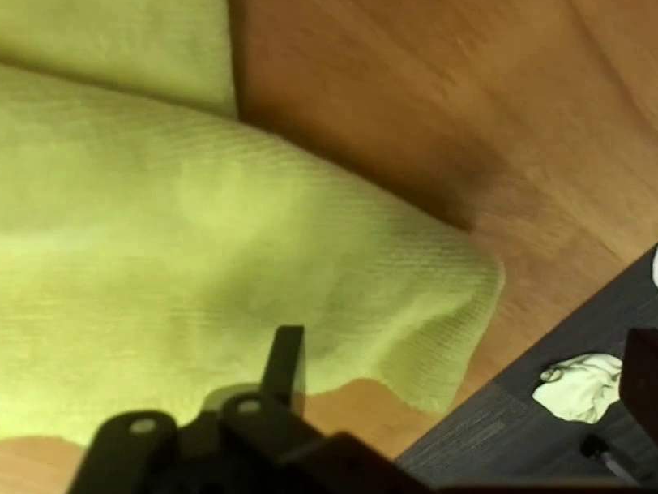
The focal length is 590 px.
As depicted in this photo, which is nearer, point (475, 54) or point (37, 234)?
point (37, 234)

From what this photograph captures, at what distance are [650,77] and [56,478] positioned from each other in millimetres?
248

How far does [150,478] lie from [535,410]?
1.603 metres

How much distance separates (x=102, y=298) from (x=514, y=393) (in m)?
1.495

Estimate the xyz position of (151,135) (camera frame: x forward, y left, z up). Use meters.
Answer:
(0.130, 0.038, 0.024)

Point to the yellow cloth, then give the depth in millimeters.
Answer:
[156,213], 137 millimeters

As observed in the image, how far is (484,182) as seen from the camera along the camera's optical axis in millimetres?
175

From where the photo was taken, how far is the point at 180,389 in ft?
0.551

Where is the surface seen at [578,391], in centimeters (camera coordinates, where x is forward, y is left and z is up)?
(148.4, -63.8, -36.9)

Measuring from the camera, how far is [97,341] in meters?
0.152

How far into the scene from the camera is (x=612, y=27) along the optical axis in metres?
0.152

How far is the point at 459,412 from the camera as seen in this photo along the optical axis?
152.5 cm

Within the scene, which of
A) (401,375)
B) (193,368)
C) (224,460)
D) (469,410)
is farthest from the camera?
(469,410)

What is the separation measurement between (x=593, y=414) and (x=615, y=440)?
0.154 m

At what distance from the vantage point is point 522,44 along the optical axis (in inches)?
6.04

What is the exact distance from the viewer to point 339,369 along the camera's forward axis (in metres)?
0.181

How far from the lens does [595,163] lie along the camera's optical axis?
0.174 metres

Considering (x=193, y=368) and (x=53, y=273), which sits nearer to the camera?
(x=53, y=273)
